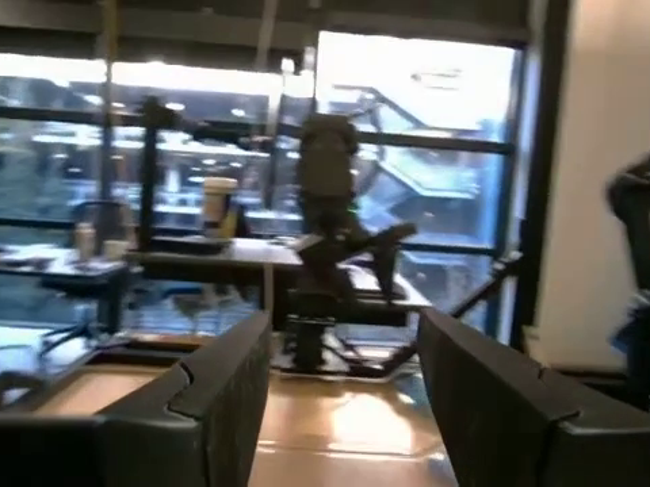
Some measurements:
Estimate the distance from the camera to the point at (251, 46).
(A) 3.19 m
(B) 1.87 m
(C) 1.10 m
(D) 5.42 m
(A) 3.19 m
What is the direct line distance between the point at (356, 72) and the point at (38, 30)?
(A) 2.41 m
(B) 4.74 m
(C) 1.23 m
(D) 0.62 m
(A) 2.41 m
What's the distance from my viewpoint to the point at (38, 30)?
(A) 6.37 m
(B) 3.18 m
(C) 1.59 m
(B) 3.18 m
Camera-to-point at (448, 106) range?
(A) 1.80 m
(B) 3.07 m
(B) 3.07 m
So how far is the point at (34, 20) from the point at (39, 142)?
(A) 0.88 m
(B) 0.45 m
(A) 0.88 m
